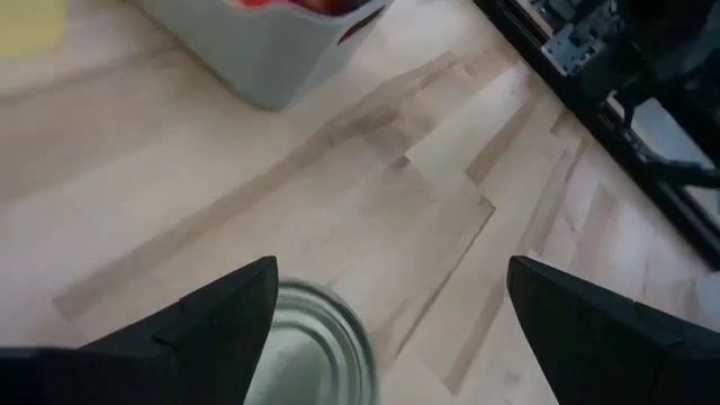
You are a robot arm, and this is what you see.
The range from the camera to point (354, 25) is 22 cm.
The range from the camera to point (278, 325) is 18 cm.
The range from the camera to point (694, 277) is 45 cm.
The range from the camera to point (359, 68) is 31 cm.
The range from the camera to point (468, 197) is 30 cm.
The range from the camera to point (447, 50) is 40 cm.
